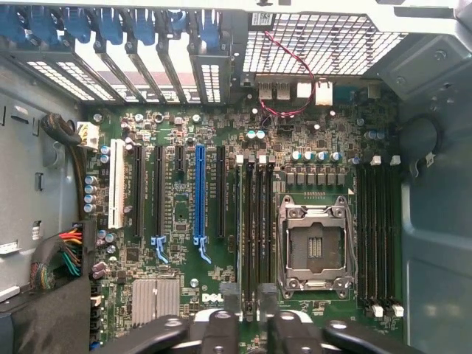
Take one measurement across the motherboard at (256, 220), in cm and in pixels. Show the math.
True size ≈ 31.0 cm
Opposite edges: (97, 226), (399, 216)
Apparent size = sqrt((399 - 97)^2 + (226 - 216)^2) = 302 px
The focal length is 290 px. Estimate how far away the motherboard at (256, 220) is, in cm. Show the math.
Distance = focal length * true size / apparent size = 290 * 31.0 / 302 = 29.8 cm
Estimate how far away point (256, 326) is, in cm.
29.0
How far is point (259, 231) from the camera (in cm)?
29.4
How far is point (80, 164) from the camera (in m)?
0.286
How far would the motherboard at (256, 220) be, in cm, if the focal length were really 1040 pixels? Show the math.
Distance = focal length * true size / apparent size = 1040 * 31.0 / 302 = 106.8 cm
